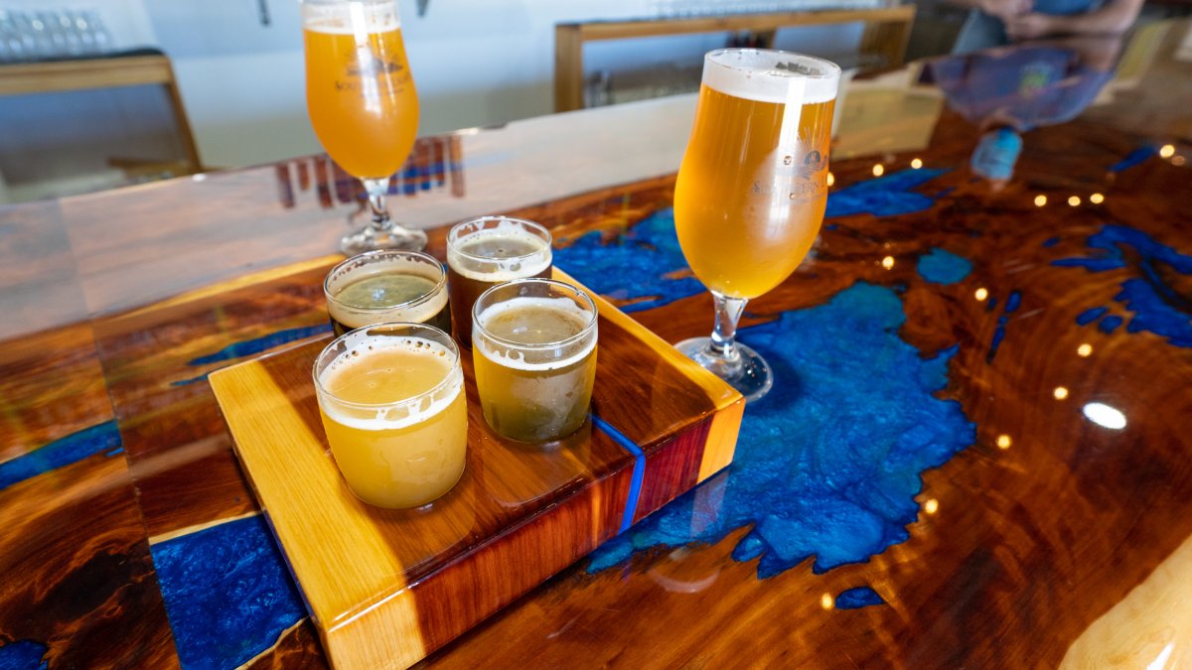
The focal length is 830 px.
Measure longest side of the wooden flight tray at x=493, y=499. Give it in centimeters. ~20.1 cm.
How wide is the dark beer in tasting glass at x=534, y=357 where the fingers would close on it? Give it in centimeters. ~5.5 cm.
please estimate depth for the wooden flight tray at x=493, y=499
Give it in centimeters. ~34.4 cm.
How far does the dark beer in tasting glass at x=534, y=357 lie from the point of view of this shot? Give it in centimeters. ~35.3 cm.
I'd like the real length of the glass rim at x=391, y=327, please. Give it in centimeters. ~6.3 cm.
